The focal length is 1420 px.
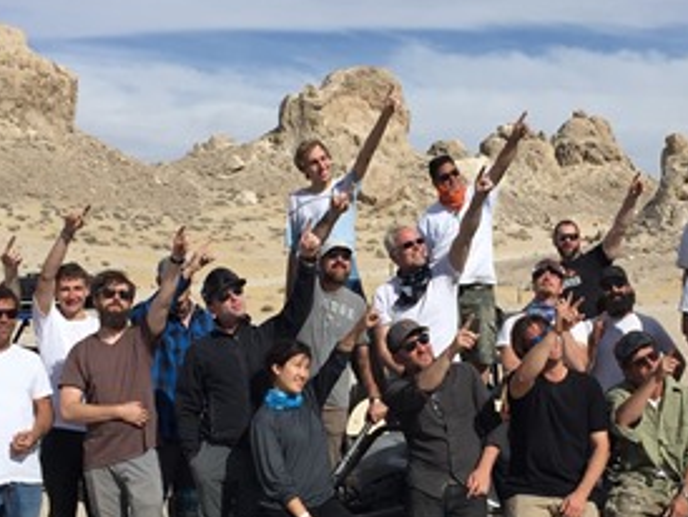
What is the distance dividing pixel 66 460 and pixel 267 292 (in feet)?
86.7

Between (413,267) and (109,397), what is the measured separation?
1940 millimetres

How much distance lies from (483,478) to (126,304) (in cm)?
207

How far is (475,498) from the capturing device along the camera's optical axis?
21.9 feet

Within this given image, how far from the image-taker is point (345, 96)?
7516 cm

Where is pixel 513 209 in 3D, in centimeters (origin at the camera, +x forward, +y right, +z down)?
(7624, 913, -263)

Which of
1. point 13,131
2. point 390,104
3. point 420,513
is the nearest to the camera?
point 420,513

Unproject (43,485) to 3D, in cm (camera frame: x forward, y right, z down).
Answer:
(773, -162, 123)

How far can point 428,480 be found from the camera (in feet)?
22.0

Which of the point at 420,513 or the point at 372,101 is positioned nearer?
the point at 420,513

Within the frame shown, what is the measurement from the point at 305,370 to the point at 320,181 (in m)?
2.08

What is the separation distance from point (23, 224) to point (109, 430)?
148 feet

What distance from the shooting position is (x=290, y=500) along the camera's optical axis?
670cm

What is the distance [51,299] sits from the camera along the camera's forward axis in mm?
8164

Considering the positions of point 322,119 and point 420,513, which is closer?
point 420,513

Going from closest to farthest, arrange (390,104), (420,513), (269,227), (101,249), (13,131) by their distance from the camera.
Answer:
(420,513)
(390,104)
(101,249)
(269,227)
(13,131)

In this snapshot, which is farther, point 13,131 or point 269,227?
point 13,131

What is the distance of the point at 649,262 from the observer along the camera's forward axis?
4712 centimetres

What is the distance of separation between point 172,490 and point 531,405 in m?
2.21

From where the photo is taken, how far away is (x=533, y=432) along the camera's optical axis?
677cm

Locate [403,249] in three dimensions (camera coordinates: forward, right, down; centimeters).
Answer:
(807, 34, -5)

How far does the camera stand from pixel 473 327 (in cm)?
879

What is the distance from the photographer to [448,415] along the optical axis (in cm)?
678
